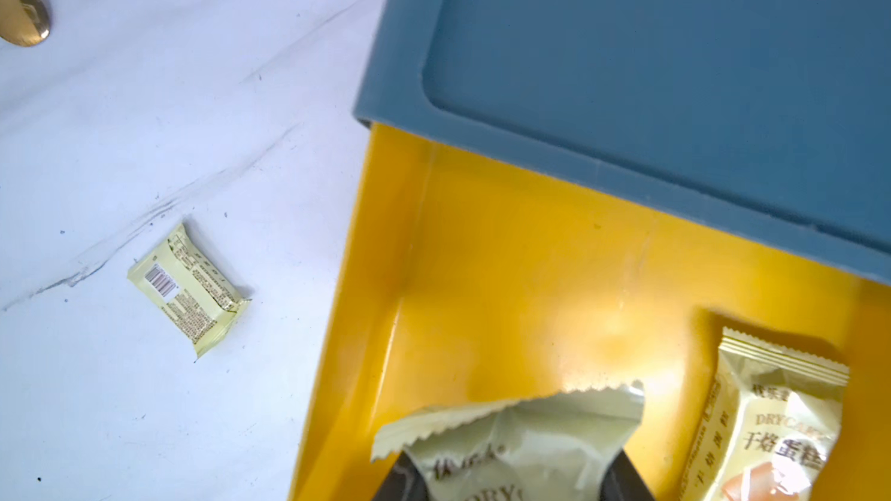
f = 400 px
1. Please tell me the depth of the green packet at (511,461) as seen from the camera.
From the lens, the green packet at (511,461) is about 3.2 in away.
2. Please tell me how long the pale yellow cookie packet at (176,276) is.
The overall length of the pale yellow cookie packet at (176,276) works out to 3.0 in.
